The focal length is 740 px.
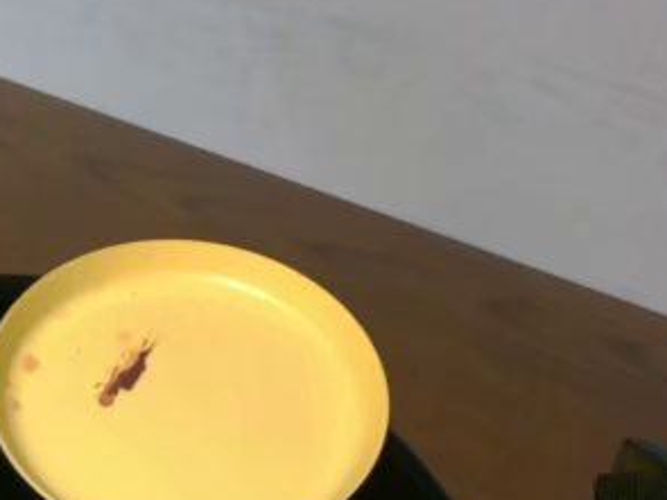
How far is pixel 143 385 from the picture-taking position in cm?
34.8

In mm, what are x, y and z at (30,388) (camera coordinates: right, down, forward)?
(-142, 65, 326)

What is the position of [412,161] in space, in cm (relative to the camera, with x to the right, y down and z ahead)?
(6.2, -7.3, 62.2)

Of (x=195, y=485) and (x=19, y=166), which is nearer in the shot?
(x=195, y=485)

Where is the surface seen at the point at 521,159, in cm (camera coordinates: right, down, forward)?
(14.4, -7.1, 60.3)

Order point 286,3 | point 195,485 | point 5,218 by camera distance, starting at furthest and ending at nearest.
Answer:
point 286,3
point 5,218
point 195,485

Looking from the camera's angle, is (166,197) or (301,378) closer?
(301,378)

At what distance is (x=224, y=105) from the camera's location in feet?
2.078

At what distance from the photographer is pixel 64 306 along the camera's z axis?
1.192 ft

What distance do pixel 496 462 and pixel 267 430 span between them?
13.0 cm

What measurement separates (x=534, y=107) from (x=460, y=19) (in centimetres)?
8.8

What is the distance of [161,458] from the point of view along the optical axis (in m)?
0.319

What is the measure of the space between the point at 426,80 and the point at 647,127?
16.3 cm

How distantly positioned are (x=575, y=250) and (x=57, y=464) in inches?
18.00

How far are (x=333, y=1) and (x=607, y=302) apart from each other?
0.320 m

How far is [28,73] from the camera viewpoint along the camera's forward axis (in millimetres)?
663

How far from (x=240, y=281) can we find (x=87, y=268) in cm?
8.4

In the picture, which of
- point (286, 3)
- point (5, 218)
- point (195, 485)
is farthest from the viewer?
point (286, 3)

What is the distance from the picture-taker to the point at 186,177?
0.599 meters

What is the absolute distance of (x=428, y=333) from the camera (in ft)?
1.625

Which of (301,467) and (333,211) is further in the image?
(333,211)

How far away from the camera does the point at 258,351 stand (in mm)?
382

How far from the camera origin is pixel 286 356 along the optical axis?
15.08 inches
